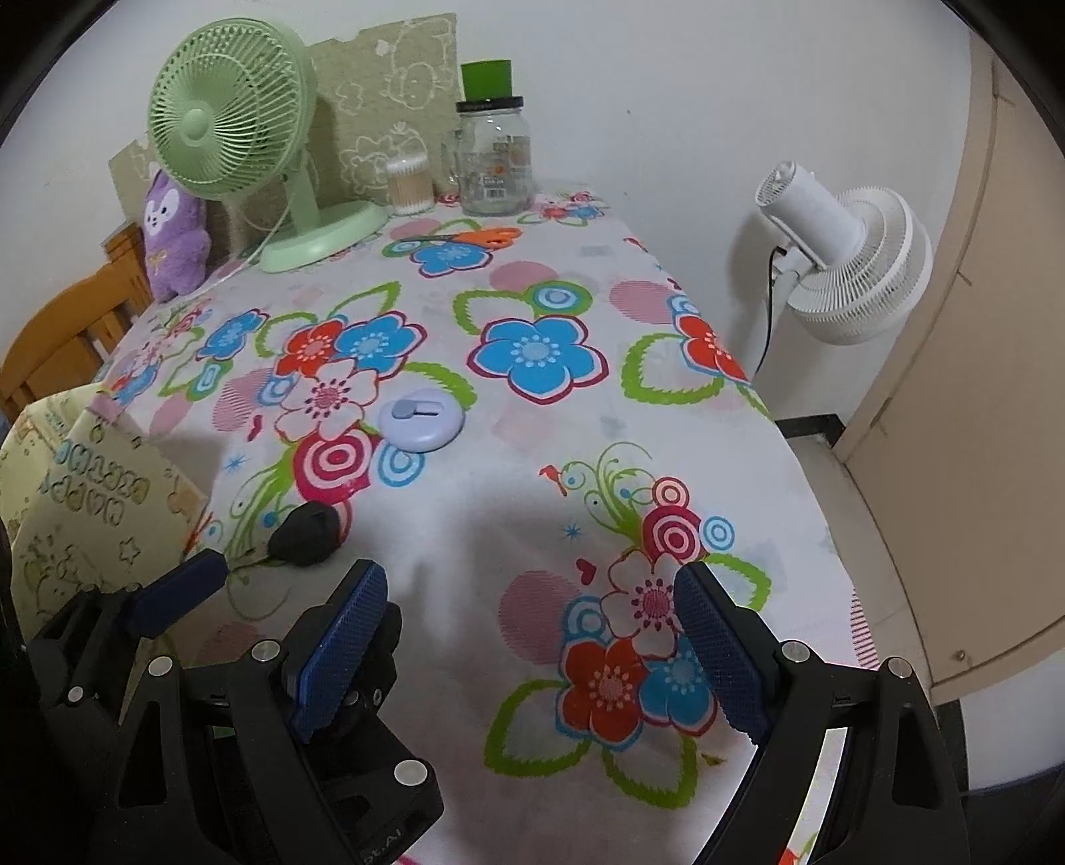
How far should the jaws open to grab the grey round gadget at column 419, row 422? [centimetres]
Around 4.2 cm across.
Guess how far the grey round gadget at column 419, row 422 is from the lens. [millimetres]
Close to 198 mm.
